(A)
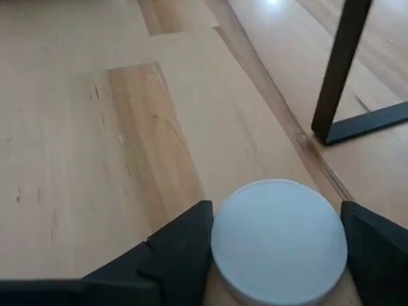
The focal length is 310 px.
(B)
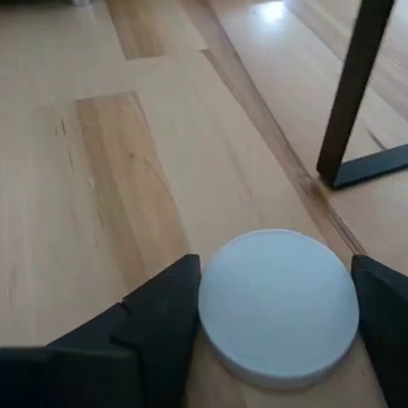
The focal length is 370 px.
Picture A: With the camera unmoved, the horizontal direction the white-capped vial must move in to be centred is left.
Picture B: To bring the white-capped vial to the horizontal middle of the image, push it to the left.
